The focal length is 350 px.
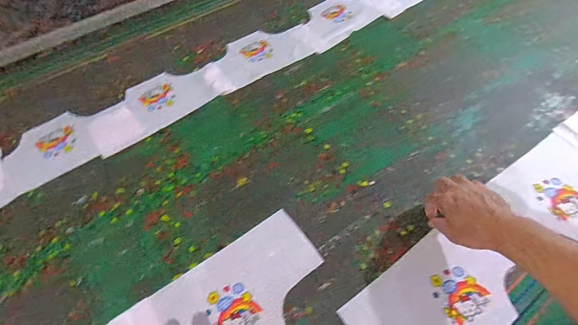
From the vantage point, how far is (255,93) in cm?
80.0

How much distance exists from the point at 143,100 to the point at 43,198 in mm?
287

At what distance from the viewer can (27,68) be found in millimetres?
926

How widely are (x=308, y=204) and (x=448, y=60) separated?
1.762 ft

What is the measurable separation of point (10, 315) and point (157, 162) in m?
0.336

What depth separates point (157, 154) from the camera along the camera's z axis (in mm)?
718

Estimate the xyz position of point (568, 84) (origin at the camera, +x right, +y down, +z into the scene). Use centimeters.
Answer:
(64.5, -18.0, 79.9)

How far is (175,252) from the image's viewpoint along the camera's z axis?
595 millimetres

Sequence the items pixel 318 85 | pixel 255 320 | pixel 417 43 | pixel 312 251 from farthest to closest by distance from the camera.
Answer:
pixel 417 43
pixel 318 85
pixel 312 251
pixel 255 320

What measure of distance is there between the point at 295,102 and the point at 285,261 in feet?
1.205

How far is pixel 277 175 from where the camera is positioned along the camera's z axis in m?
0.679

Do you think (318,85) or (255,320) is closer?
(255,320)

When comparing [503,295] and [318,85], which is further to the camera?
[318,85]

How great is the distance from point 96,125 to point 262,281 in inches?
19.77

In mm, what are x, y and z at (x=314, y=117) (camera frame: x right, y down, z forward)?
(56, -100, 761)

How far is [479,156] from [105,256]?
2.346 feet

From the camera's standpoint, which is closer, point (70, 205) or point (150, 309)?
point (150, 309)

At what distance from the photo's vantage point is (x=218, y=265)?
57.4cm

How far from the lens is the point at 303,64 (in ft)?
2.789

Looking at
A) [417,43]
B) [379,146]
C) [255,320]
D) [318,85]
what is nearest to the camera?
[255,320]

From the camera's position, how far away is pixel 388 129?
29.14 inches

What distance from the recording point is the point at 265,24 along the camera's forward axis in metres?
0.946

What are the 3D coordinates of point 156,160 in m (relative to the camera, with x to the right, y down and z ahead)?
(-0.272, -0.005, 0.711)
